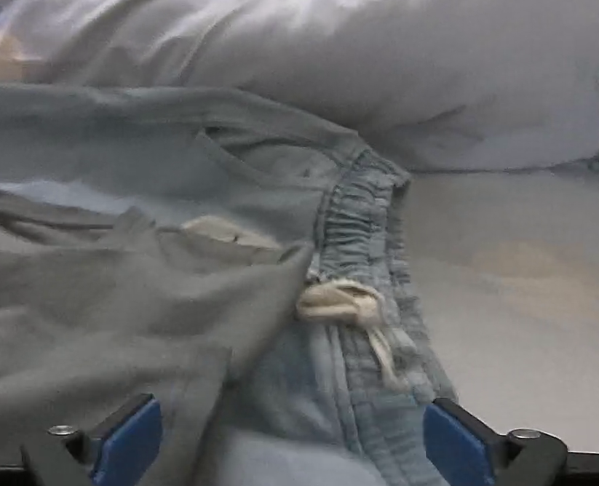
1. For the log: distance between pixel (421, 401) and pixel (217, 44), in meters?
0.306 m
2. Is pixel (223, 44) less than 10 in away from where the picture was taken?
no
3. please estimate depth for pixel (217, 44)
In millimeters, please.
411 mm
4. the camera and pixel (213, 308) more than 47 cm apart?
no
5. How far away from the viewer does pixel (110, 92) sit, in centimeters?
41.4 cm
